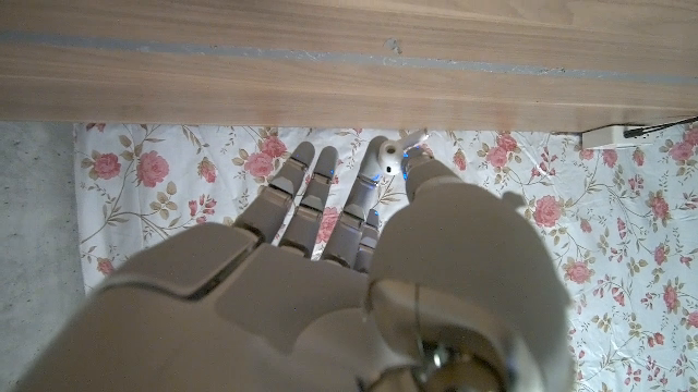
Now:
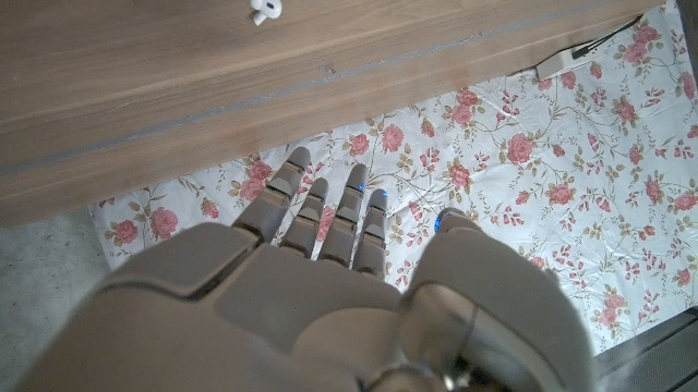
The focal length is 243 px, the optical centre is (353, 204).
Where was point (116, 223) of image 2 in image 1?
[98, 153]
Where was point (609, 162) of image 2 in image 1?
[632, 254]
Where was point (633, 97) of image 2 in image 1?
[669, 195]
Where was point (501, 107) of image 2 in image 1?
[538, 163]
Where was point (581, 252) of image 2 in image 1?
[585, 340]
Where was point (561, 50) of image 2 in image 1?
[612, 125]
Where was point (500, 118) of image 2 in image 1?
[534, 173]
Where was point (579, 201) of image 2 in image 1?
[595, 286]
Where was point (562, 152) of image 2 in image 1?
[588, 229]
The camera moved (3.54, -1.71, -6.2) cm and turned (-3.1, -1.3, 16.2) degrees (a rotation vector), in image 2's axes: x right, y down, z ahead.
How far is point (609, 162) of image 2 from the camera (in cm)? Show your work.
In image 1: (632, 254)
Lens distortion: small
With the camera's turn undone = (632, 254) rotated by (3.1, 1.3, -16.2) degrees = (646, 159)
Parallax in x = 646 - 609 = 37 px
Pixels from centre = 646 - 353 = 293 px
Depth = (focal length · move right - pixels from centre · move ahead) / parallax = (243 · 3.54 - 293 · (-6.2)) / 37 = (860.22 - (-1816.6)) / 37 = 2676.82 / 37 = 72.3 cm
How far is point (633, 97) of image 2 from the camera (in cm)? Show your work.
In image 1: (669, 195)
Lens distortion: small, but non-square pixels can throw off triangulation
Depth ≈ 74.0 cm
